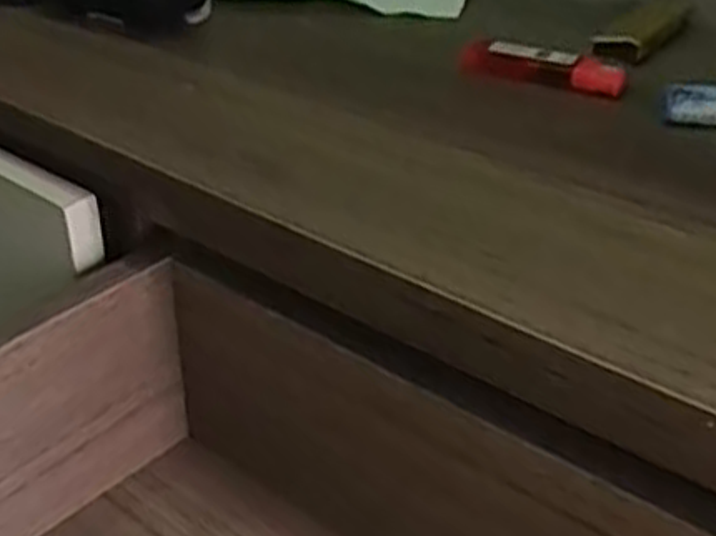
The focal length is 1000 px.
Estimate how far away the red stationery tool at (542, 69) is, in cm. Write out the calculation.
Opposite edges: (462, 51), (626, 82)
Actual size across the line of sight ≈ 8.0 cm
Size in pixels = √((626 − 462)² + (82 − 51)²) = 167 px
Distance from the camera = focal length × actual size / size in pixels = 1000 × 8.0 / 167 = 47.9 cm
